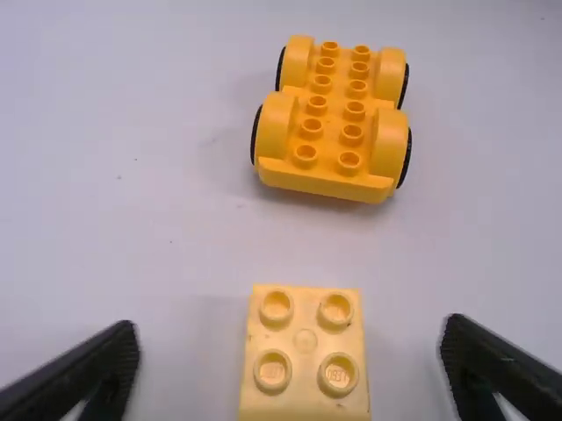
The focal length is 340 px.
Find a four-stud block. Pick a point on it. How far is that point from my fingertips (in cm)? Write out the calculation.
Where the fingertips would meet: at (290, 338), depth ≈ 9.5 cm
Four-stud block: at (304, 351), depth ≈ 8.8 cm
Forward = object depth − fingertip depth = 8.8 − 9.5 = -0.7 cm
Right of the fingertips ≈ 0.4 cm
Down from the fingertips ≈ 0.1 cm
Distance = √(forward² + right² + down²) = √((-0.7)² + 0.4² + 0.1²) = 0.8 cm
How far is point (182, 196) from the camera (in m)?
0.143
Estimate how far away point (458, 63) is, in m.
0.218
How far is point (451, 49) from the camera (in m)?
0.227
